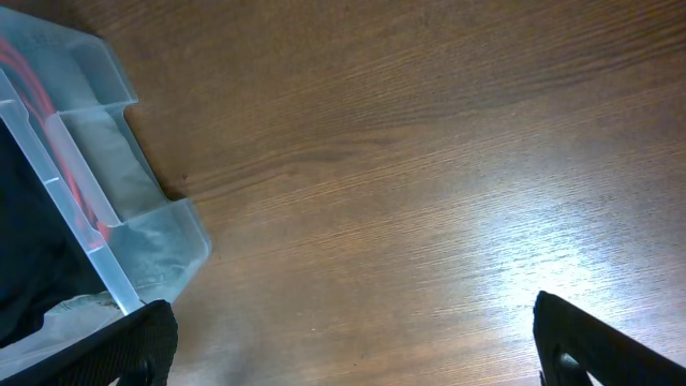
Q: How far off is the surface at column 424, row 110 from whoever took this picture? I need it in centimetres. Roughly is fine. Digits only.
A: 31
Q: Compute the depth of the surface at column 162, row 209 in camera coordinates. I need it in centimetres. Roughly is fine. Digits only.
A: 34
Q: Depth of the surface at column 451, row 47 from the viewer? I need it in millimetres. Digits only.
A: 289
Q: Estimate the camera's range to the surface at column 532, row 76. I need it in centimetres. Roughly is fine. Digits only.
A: 29
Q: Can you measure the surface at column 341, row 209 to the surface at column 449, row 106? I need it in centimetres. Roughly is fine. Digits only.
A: 14
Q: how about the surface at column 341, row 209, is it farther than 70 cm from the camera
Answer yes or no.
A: no
